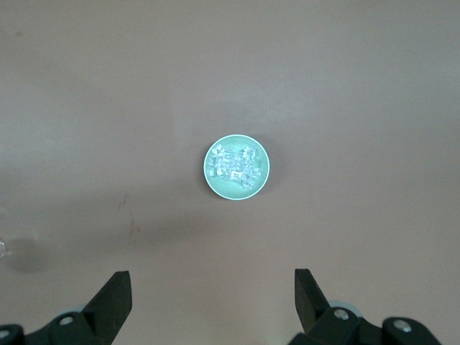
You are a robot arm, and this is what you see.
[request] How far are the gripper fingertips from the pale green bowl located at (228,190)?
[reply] 0.434 m.
